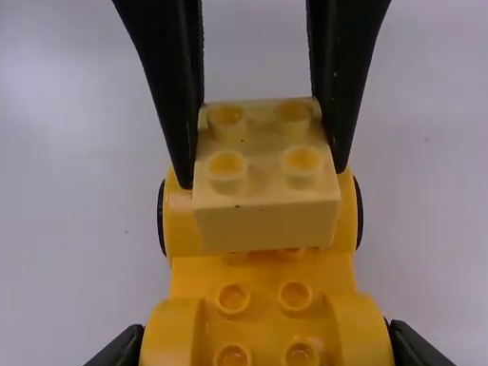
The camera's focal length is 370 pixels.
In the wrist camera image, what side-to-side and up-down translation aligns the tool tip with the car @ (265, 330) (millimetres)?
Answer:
Left 1 mm / up 4 mm
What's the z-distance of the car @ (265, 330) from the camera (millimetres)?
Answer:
94 mm
